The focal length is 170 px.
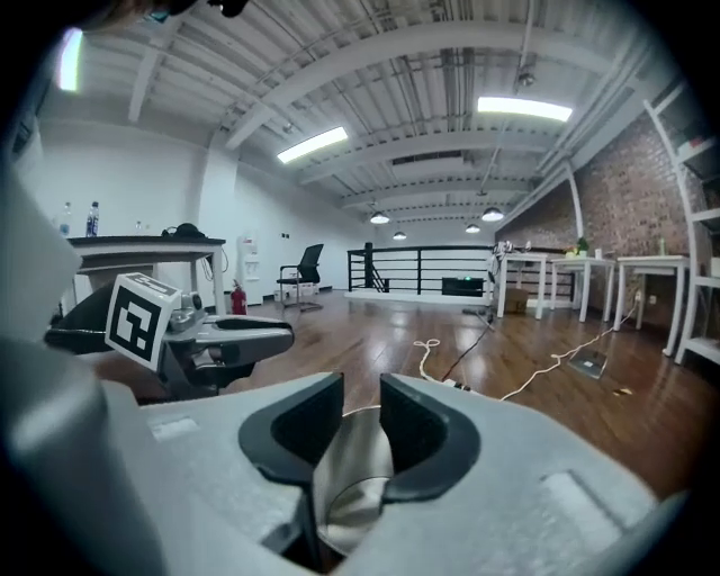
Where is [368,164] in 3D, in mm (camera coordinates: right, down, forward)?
(147, -2791, 3313)

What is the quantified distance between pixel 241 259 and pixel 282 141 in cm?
223.0

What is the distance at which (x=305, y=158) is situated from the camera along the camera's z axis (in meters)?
2.890

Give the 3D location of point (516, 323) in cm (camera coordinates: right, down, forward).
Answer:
(162.6, 36.1, 139.8)

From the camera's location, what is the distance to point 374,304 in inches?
105.22

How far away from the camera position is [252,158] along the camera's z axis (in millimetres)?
2346

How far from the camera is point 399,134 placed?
7.678 ft

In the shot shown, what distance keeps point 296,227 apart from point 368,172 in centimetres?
216.5

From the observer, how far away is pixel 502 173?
2955 mm

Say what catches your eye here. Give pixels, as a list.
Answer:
- shiny wall (357, 470)

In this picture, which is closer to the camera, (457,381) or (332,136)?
(457,381)

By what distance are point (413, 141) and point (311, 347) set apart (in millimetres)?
3480

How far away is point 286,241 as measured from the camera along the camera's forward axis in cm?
341.3

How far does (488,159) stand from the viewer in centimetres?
252.5

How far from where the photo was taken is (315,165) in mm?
3144

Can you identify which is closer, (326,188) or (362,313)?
(362,313)

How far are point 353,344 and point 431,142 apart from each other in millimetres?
3345

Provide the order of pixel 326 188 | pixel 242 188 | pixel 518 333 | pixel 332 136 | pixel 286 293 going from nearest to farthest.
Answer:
pixel 518 333 < pixel 332 136 < pixel 242 188 < pixel 286 293 < pixel 326 188
